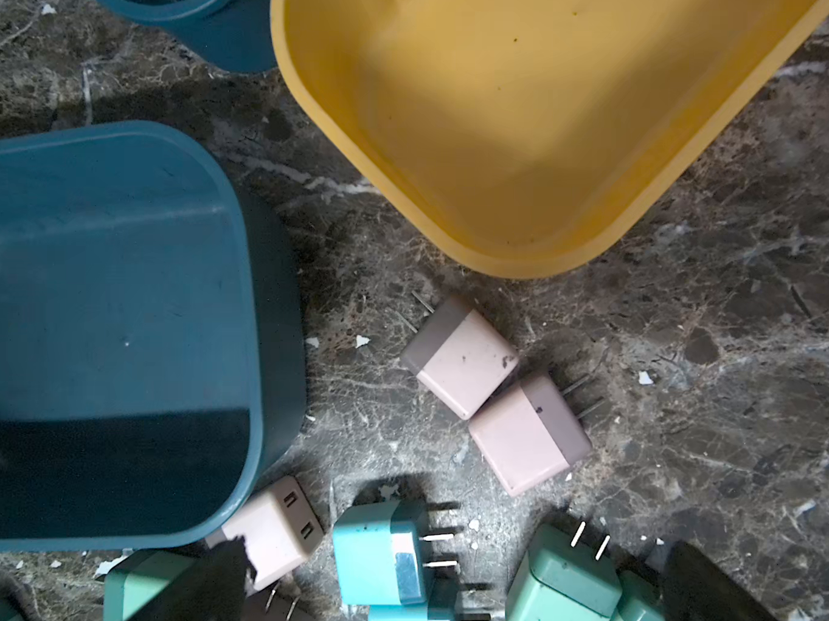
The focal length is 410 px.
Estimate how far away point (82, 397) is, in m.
0.24
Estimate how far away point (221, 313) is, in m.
0.23
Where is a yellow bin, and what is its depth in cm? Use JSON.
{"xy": [522, 88], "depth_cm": 20.8}
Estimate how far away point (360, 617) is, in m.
0.23
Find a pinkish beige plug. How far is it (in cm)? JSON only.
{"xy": [530, 437], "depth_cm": 18.9}
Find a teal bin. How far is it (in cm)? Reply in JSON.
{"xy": [88, 369], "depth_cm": 24.3}
